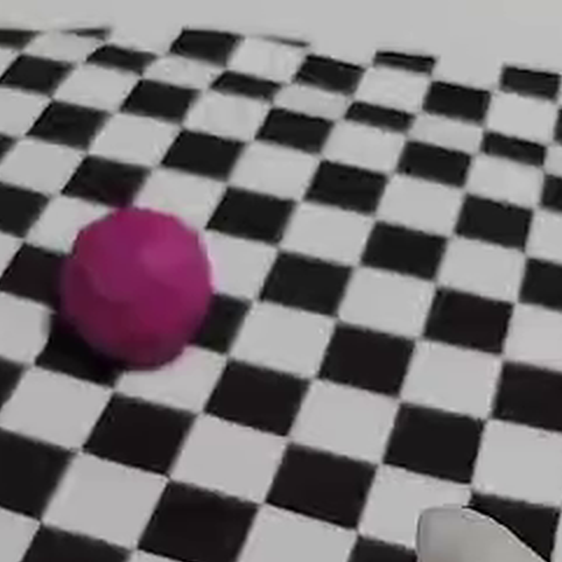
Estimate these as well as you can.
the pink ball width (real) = 3.2 cm
